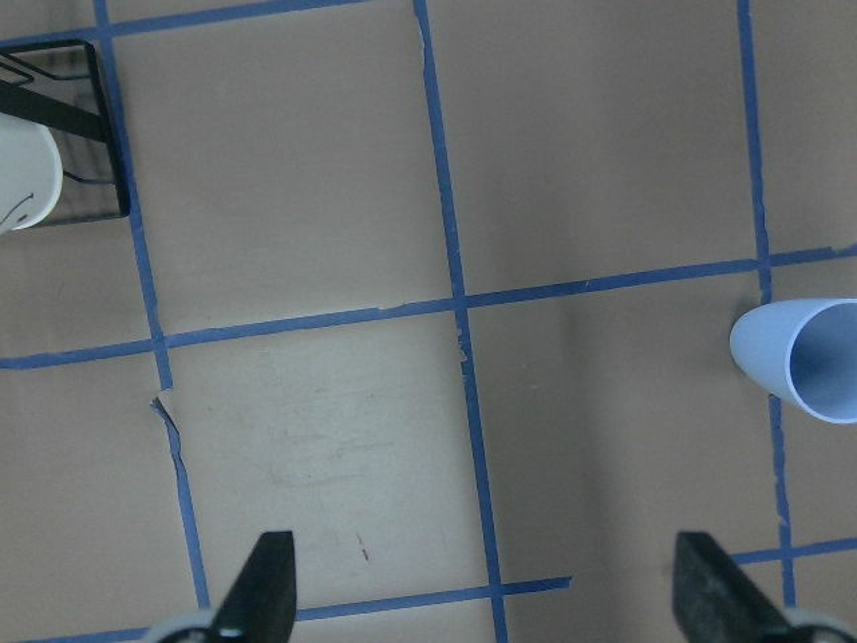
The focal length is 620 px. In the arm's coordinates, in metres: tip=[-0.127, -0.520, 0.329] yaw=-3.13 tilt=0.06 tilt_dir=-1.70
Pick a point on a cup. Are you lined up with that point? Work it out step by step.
Cup: at (820, 367)
Spot straight below the gripper: (448, 375)
Error right in the picture ≈ 0.276 m
Error up in the picture ≈ 0.003 m
Picture right, in the arm's axes = (cos(yaw), sin(yaw)) = (cos(-3.13), sin(-3.13)) = (-1.000, -0.012)
Picture up, in the arm's axes = (-sin(yaw), cos(yaw)) = (0.012, -1.000)
Move = error right · picture right + error up · picture up = 0.276 · (-1.000, -0.012) + 0.003 · (0.012, -1.000) = (-0.276, -0.006) m
New position = tip + move = (-0.127, -0.520) + (-0.276, -0.006) = (-0.403, -0.526) m
Length of the move = √((-0.276)² + (-0.006)²) = 0.276 m
Lined up (within 0.02 m)? 0.276 ≥ 0.02, so no
